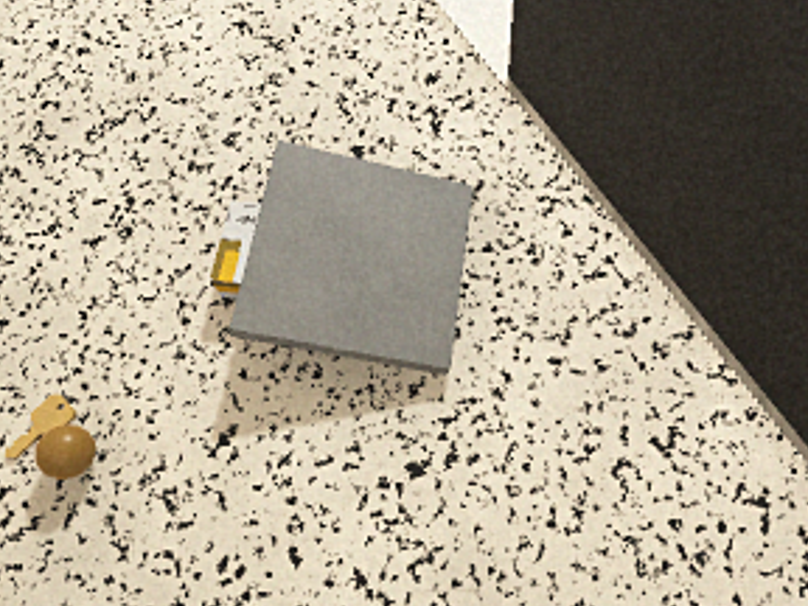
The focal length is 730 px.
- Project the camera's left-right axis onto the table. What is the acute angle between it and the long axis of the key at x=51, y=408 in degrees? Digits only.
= 47
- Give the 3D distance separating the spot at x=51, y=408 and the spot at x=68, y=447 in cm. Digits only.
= 4
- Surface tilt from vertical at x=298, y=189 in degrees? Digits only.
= 75
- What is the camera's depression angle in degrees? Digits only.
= 66
